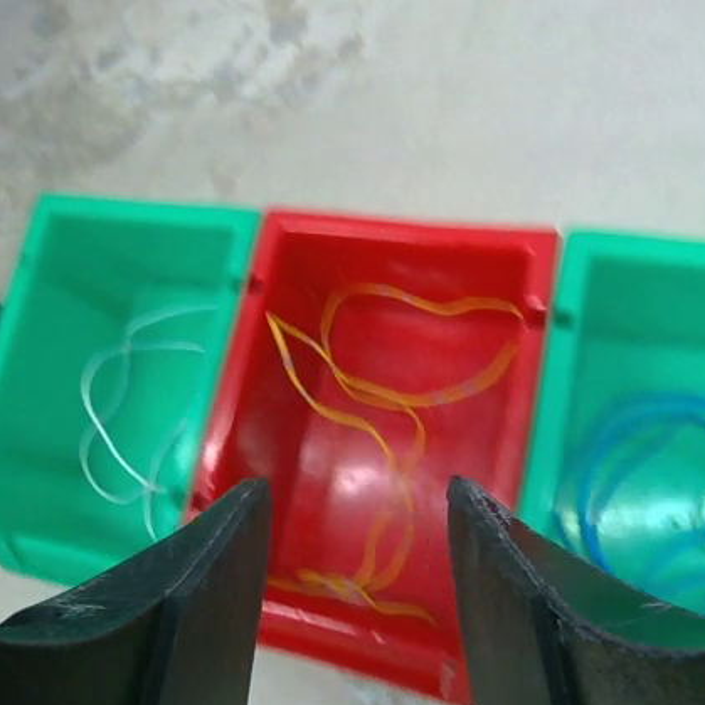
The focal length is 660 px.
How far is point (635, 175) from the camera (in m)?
0.317
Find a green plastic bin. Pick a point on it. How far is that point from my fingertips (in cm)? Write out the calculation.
Where the fingertips would meet: pixel (355, 493), depth ≈ 14.9 cm
Green plastic bin: pixel (106, 265), depth ≈ 33.6 cm
Ahead = object depth - fingertip depth = 33.6 - 14.9 = 18.7 cm
Right of the fingertips ≈ -12.8 cm
Down from the fingertips ≈ -9.4 cm
Total distance = √(ahead² + right² + down²) = √(18.7² + (-12.8)² + (-9.4)²) = 24.5 cm
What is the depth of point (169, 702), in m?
0.073
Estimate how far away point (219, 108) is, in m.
0.395
